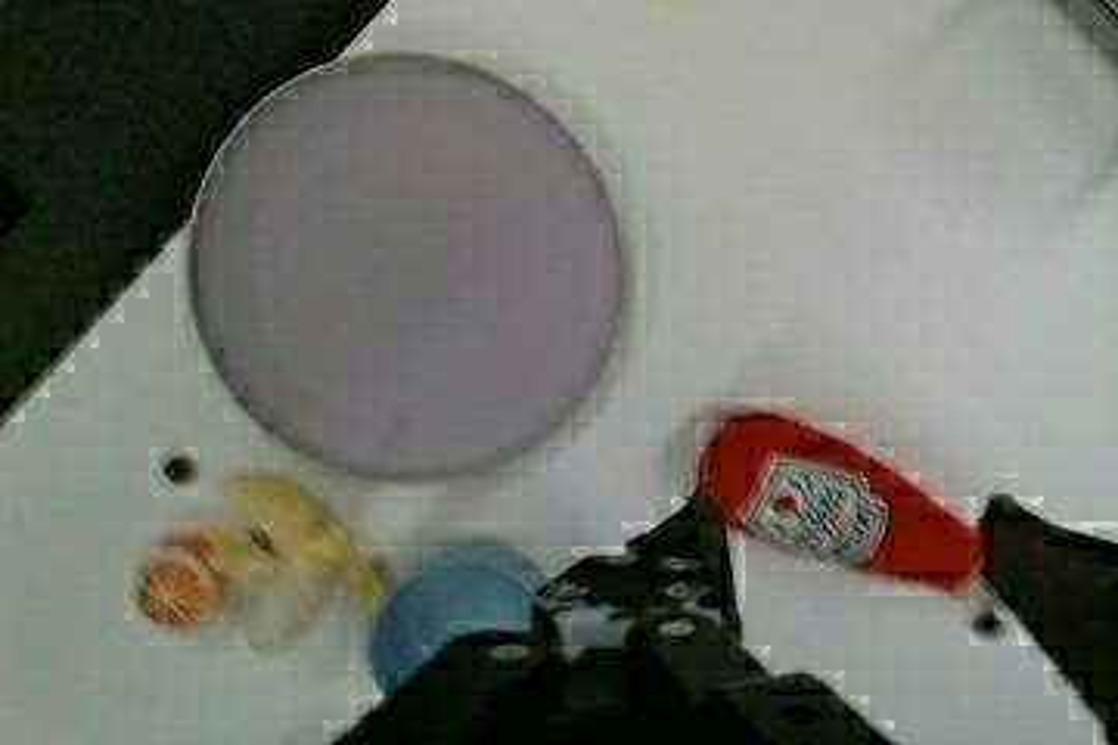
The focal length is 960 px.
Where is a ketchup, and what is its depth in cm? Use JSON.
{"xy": [840, 516], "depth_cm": 55.8}
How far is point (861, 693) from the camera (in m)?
0.574
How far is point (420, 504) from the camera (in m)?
0.565
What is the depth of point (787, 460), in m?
0.559
